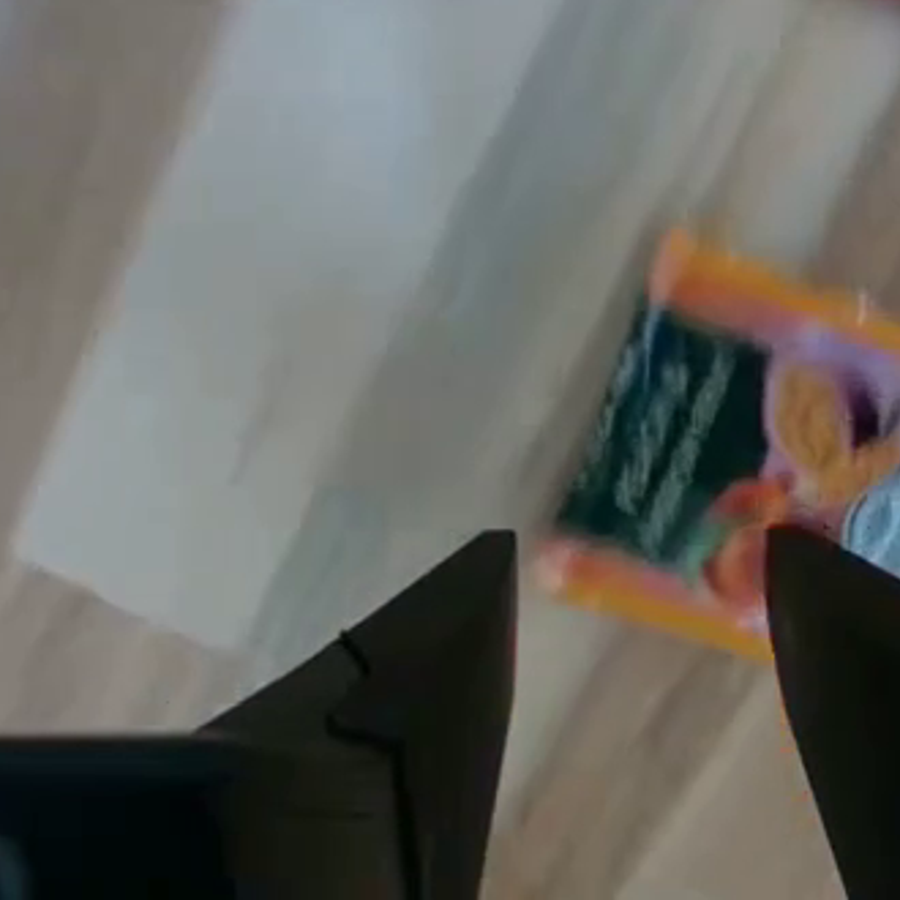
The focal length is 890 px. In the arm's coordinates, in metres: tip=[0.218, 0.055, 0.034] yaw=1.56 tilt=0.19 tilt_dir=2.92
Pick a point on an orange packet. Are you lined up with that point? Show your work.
Orange packet: pixel (800, 413)
Where the gripper would land: (616, 487)
Offset right in the picture ≈ 0.031 m
Offset up in the picture ≈ 0.012 m
Picture right, in the arm's axes = (cos(yaw), sin(yaw)) = (cos(1.56), sin(1.56)) = (0.011, 1.000)
Picture up, in the arm's axes = (-sin(yaw), cos(yaw)) = (-1.000, 0.011)
Move = offset right * picture right + offset up * picture up = 0.031 * (0.011, 1.000) + 0.012 * (-1.000, 0.011) = (-0.012, 0.031) m
New position = tip + move = (0.218, 0.055) + (-0.012, 0.031) = (0.206, 0.086) m
Distance to move = sqrt((-0.012)^2 + 0.031^2) = 0.033 m
Lined up (within 0.02 m)? 0.033 >= 0.02, so no
